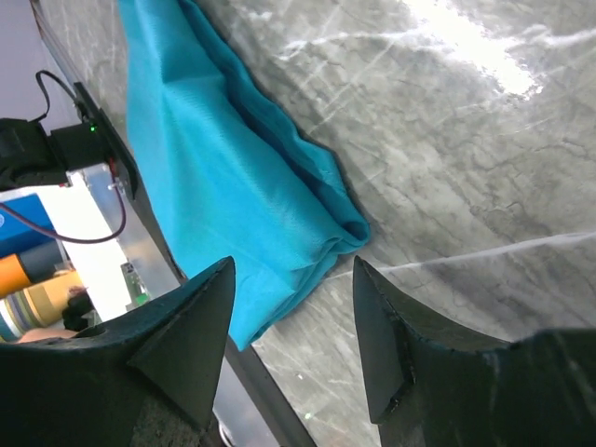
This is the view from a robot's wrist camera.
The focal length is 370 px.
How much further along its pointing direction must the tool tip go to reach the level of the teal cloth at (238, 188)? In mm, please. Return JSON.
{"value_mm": 51}
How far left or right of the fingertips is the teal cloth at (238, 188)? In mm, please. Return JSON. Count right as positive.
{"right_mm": -29}
